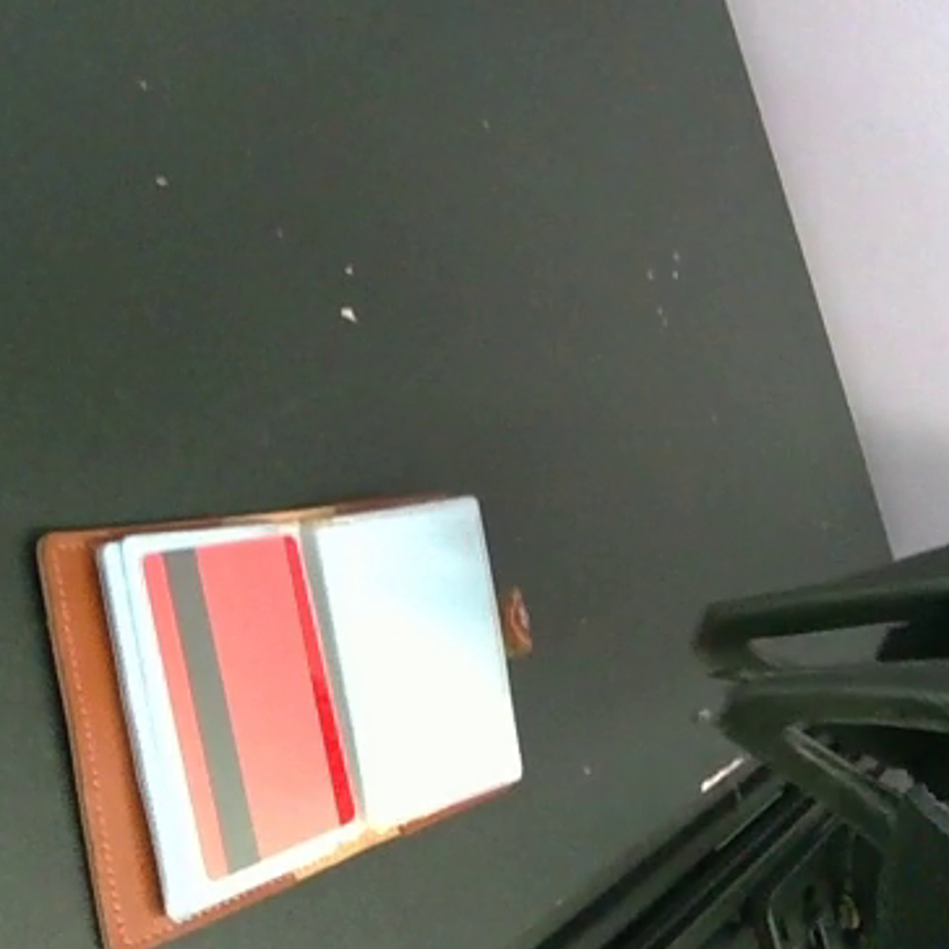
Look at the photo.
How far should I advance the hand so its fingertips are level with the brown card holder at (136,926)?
0.104 metres.
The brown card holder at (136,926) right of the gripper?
No.
